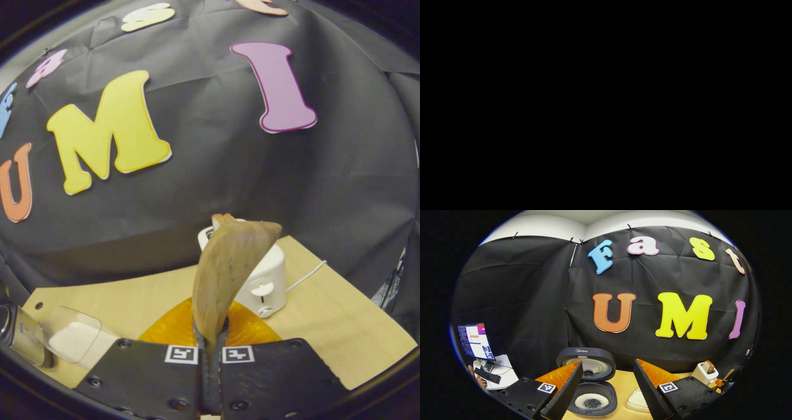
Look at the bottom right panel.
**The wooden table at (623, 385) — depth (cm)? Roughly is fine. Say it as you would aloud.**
Forty-eight centimetres.

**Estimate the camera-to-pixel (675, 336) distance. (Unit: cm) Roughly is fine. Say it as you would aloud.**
Forty-seven centimetres.

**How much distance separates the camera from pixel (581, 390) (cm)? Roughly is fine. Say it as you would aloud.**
Thirty-five centimetres.

